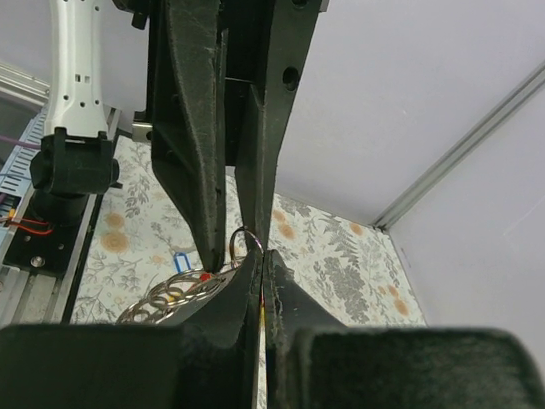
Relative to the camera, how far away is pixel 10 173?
0.543 metres

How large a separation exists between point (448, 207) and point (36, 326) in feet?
3.272

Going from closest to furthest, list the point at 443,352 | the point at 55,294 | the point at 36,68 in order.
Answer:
the point at 443,352
the point at 55,294
the point at 36,68

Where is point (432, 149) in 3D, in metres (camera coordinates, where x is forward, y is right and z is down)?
(0.938, 0.382, -0.131)

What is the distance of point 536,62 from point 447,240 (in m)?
0.412

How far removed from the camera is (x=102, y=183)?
0.470 meters

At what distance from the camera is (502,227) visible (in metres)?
0.801

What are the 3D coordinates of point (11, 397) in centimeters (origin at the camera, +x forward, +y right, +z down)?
(3.0, -2.1, 1.5)

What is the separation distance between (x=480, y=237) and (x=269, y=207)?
81.4cm

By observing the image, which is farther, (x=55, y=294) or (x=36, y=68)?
(x=36, y=68)

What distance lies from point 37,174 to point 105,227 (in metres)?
0.143

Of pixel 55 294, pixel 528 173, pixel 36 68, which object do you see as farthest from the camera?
pixel 528 173

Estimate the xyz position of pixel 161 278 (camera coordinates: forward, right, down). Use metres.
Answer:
(0.567, -0.162, 0.108)

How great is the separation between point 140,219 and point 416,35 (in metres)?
0.601

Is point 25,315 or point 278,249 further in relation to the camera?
point 278,249

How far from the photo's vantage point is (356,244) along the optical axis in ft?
3.019

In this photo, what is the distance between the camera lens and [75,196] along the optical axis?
0.491 meters

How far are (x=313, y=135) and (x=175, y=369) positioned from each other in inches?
33.83

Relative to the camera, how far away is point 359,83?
0.793m

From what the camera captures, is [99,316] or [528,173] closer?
[99,316]

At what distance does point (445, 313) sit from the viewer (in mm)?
851

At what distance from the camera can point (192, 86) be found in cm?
15.2

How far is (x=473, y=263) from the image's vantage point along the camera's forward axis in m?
0.831
